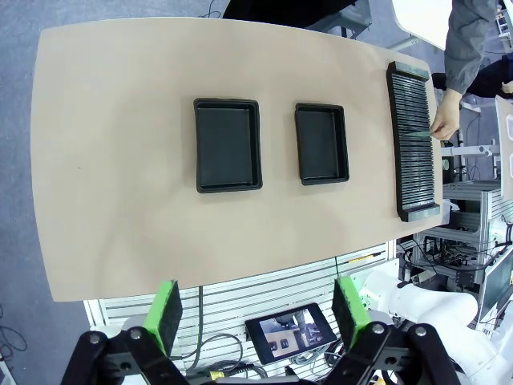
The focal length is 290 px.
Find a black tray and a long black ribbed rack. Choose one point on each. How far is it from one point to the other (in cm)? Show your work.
Black tray: pixel (227, 122), depth ≈ 59.9 cm
Long black ribbed rack: pixel (406, 79), depth ≈ 76.9 cm
Difference in the image plane ≈ 57.2 cm
Depth difference = 76.9 - 59.9 = 17.0 cm
Total distance = sqrt(difference in the image plane^2 + depth difference^2) = sqrt(57.2^2 + 17.0^2) = 59.7 cm
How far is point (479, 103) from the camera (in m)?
2.498
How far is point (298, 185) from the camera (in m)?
0.674
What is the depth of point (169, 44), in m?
0.540
